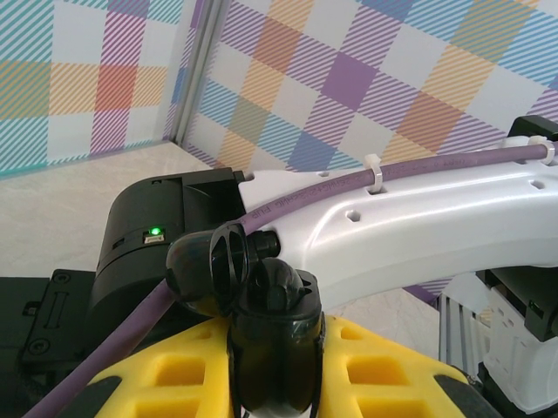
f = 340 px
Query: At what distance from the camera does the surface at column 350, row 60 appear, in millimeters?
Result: 679 mm
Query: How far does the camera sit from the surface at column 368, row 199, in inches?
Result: 5.6 in
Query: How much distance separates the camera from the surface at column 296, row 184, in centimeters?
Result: 15.5 cm
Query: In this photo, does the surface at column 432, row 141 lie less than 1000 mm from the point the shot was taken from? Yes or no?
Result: Yes
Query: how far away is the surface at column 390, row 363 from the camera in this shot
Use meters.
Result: 0.066 m
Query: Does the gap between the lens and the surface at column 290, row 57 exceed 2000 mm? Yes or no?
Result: No
